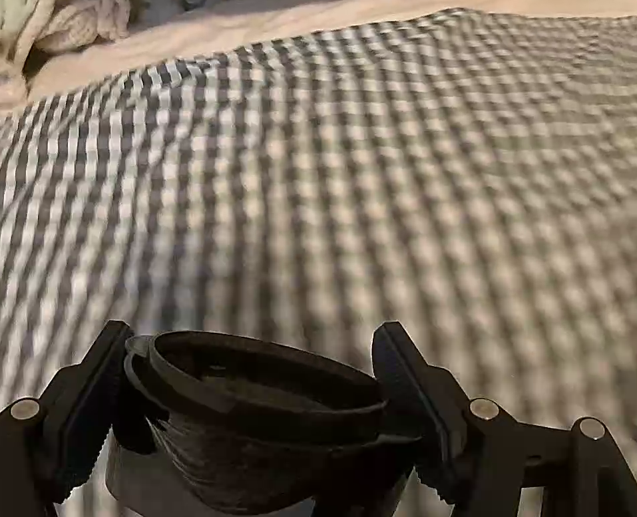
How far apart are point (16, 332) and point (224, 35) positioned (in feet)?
1.126

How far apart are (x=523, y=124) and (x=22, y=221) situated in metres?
0.361

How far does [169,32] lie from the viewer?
15.53 inches

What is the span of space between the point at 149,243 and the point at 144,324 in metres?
0.053

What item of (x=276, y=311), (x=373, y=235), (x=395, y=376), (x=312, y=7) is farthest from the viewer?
(x=312, y=7)

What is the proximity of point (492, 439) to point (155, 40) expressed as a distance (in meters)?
0.473

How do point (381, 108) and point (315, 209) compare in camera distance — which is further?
point (381, 108)

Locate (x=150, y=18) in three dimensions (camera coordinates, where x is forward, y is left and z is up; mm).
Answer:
(418, 204, 302)

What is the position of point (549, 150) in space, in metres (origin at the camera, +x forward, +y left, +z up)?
(0.234, -0.155, 0.066)

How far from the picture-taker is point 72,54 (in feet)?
1.339

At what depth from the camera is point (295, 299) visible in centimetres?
19.5

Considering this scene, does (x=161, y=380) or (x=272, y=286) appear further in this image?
(x=272, y=286)

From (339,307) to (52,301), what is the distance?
16.6 cm

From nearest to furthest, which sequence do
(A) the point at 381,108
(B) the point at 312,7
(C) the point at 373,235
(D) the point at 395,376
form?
(D) the point at 395,376 < (C) the point at 373,235 < (A) the point at 381,108 < (B) the point at 312,7

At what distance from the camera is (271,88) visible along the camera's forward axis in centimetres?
28.6

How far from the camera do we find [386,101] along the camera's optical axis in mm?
268

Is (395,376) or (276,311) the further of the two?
(276,311)

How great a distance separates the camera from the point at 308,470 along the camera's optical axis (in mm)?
79

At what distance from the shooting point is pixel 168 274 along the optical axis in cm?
21.3

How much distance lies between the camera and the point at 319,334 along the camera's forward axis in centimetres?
18.5

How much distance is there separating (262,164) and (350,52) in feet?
0.448

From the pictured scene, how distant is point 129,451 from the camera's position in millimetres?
95

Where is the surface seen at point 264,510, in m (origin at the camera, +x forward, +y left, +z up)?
(0.083, 0.010, -0.060)
